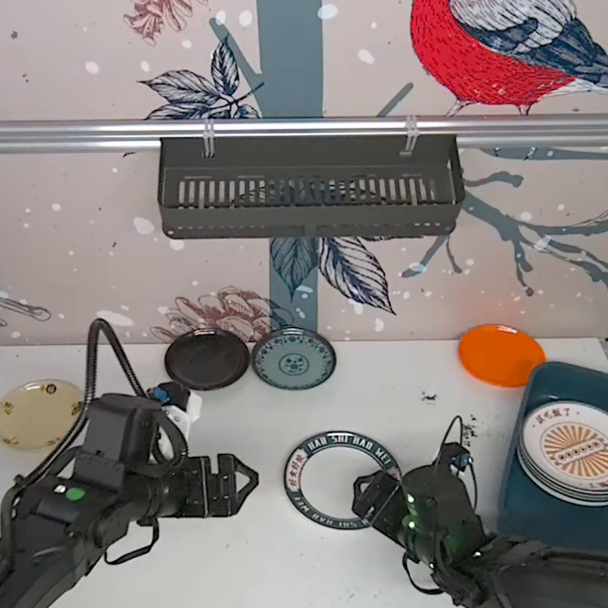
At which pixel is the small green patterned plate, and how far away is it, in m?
(288, 356), 1.211 m
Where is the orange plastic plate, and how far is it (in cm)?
(506, 356), 120.5 cm
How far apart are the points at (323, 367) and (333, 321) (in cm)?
9.9
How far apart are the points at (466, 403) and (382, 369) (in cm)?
15.2
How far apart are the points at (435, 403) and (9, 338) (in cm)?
76.8
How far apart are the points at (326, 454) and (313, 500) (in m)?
0.085
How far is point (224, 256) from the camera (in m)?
1.135
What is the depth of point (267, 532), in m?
0.989
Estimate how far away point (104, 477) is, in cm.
62.7
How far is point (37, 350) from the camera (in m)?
1.243
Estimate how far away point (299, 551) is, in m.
0.974
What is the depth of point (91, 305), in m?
1.210
